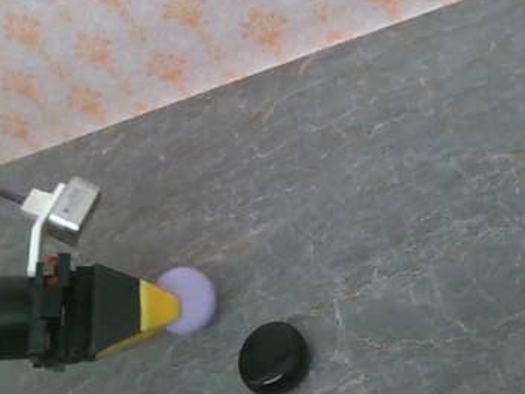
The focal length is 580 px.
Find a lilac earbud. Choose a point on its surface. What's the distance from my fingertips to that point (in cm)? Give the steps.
Where the fingertips would meet: at (258, 349), depth ~ 9.3 cm
Lilac earbud: at (185, 283), depth ~ 43.9 cm
Ahead = object depth - fingertip depth = 43.9 - 9.3 = 34.6 cm
Right of the fingertips ~ -5.4 cm
Down from the fingertips ~ 8.0 cm
Total distance = sqrt(ahead**2 + right**2 + down**2) = sqrt(34.6**2 + (-5.4)**2 + 8.0**2) = 35.9 cm
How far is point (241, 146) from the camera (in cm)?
59.8
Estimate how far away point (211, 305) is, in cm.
44.2
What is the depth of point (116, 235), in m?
0.60
